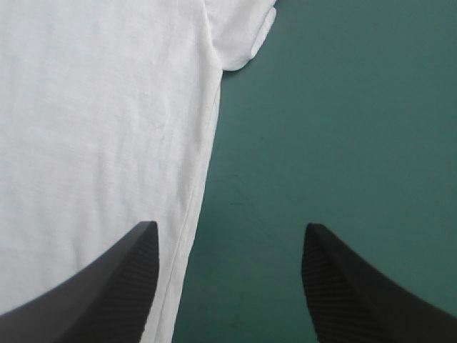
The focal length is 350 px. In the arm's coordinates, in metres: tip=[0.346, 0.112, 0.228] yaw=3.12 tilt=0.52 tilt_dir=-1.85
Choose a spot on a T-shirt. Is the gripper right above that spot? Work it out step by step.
T-shirt: pixel (110, 82)
Going straight down, the gripper lands at: (200, 223)
Error right in the picture ≈ -0.069 m
Error up in the picture ≈ 0.102 m
Picture right, in the arm's axes = (cos(yaw), sin(yaw)) = (cos(3.12), sin(3.12)) = (-1.000, 0.022)
Picture up, in the arm's axes = (-sin(yaw), cos(yaw)) = (-0.022, -1.000)
Move = error right · picture right + error up · picture up = -0.069 · (-1.000, 0.022) + 0.102 · (-0.022, -1.000) = (0.067, -0.104) m
Target = tip + move = (0.346, 0.112) + (0.067, -0.104) = (0.413, 0.008) m
Length of the move = √(0.067² + (-0.104)²) = 0.124 m
Lined up (within 0.02 m)? 0.124 ≥ 0.02, so no
